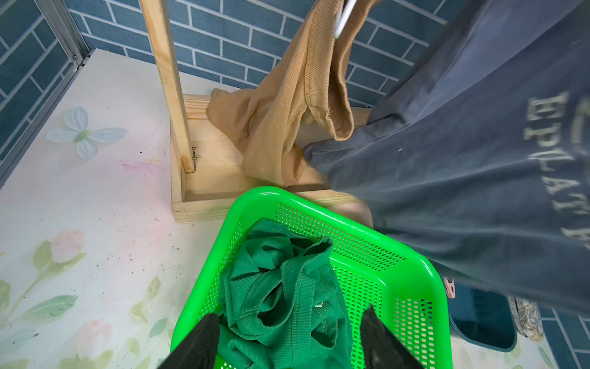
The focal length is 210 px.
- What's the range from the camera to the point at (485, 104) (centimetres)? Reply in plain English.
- Seen from the camera, the point at (485, 104) lies at a depth of 19.2 centimetres.
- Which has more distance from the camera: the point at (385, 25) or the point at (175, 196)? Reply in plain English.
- Checking the point at (175, 196) against the point at (385, 25), the farther from the camera turns out to be the point at (385, 25).
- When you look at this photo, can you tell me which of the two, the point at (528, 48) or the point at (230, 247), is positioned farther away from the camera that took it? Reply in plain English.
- Of the two, the point at (528, 48) and the point at (230, 247), the farther is the point at (230, 247).
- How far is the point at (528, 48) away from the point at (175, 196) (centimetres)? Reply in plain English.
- The actual distance between the point at (528, 48) and the point at (175, 196) is close to 41.8 centimetres.
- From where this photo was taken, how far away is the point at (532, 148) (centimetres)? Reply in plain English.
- From the viewpoint of this photo, the point at (532, 148) is 17.6 centimetres away.
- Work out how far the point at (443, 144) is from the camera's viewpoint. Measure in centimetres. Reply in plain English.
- The depth at the point at (443, 144) is 22.6 centimetres.
